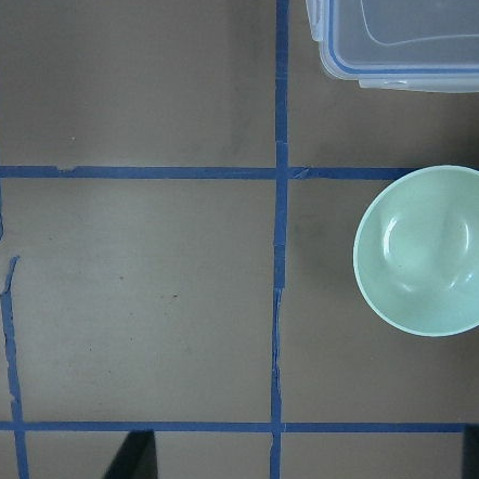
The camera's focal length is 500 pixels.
Prompt: how much do we translate the arm in the plane perpendicular to the gripper's axis to target the green bowl located at (441, 243)
Measure in millimetres.
Response: 138 millimetres to the right, then 38 millimetres up.

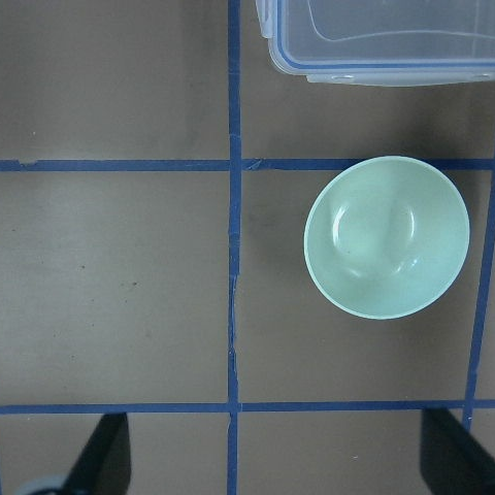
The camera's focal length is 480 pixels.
Prompt: how much do we translate the arm in the plane perpendicular to the gripper's axis to target the green bowl located at (386, 239)
Measure in millimetres.
Response: 125 millimetres to the right, then 33 millimetres up.

